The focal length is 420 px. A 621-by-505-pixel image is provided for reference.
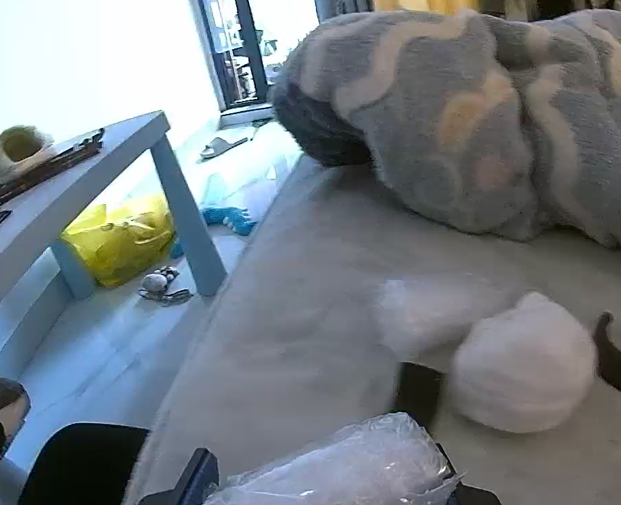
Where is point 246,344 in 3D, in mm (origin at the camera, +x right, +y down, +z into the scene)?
(-35, 49, 223)

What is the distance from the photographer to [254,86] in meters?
2.286

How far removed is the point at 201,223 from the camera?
3.069ft

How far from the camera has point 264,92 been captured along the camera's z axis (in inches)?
90.41

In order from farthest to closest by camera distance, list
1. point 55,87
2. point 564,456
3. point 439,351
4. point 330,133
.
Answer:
point 55,87 → point 330,133 → point 439,351 → point 564,456

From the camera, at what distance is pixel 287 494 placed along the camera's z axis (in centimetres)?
8.2

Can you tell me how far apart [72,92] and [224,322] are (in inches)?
51.73

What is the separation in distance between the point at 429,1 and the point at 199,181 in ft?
4.033

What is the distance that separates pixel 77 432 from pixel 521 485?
45.0 centimetres

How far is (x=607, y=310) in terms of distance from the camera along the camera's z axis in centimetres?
21.0

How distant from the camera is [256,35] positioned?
82.23 inches

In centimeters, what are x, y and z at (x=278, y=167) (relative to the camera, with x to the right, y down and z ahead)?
(-12.0, -33.0, 159.2)

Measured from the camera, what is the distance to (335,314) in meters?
0.226

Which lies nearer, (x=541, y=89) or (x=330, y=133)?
(x=541, y=89)

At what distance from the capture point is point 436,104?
228mm

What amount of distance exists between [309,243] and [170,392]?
0.445ft

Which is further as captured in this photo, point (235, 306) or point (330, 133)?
point (330, 133)

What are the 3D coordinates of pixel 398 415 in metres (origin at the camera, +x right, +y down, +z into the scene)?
(0.023, 0.041, 0.100)

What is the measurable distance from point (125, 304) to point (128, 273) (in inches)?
4.93

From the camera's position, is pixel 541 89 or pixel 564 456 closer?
pixel 564 456

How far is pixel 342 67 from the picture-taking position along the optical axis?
246mm

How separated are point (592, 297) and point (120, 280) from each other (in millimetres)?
1172

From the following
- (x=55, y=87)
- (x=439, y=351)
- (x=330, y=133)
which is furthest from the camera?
(x=55, y=87)
